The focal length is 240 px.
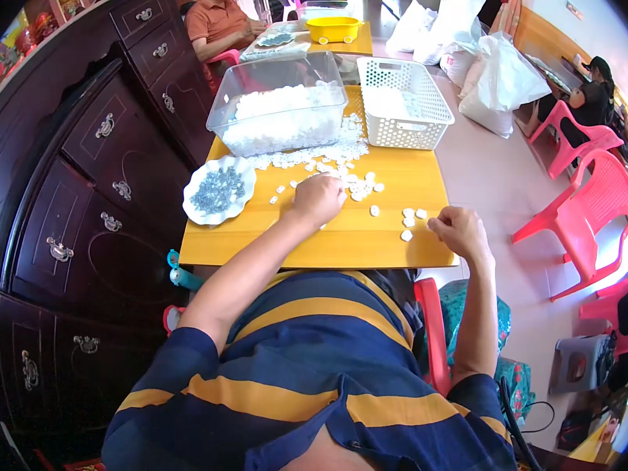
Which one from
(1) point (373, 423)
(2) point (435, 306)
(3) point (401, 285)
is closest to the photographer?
(1) point (373, 423)

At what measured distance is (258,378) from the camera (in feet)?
0.710

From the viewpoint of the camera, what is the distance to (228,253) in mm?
479

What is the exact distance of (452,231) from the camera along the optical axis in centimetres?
34.7

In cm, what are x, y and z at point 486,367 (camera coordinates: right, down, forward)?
(28.0, 21.5, 27.4)

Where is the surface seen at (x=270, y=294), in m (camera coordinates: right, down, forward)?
(-0.080, 0.108, 0.432)

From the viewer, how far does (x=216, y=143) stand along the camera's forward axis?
1.997ft

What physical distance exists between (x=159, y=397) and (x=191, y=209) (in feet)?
1.397

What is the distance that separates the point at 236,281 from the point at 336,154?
37.1cm

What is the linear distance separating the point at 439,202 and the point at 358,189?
0.184 m

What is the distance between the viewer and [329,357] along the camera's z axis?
259 mm

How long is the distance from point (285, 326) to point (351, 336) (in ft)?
0.295

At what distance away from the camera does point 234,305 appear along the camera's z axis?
336mm

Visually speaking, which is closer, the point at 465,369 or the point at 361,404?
the point at 361,404

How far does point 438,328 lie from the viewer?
37.9 cm

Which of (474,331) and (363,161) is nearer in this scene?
(474,331)

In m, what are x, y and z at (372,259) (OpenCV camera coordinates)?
(0.108, 0.045, 0.439)

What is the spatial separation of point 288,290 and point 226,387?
0.248 m

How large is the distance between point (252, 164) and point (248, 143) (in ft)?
0.196

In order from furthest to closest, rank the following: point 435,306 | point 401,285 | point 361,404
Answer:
1. point 401,285
2. point 435,306
3. point 361,404

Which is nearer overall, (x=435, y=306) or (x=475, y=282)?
(x=475, y=282)

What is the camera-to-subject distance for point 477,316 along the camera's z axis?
30.3 cm

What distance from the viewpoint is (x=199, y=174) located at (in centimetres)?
54.7
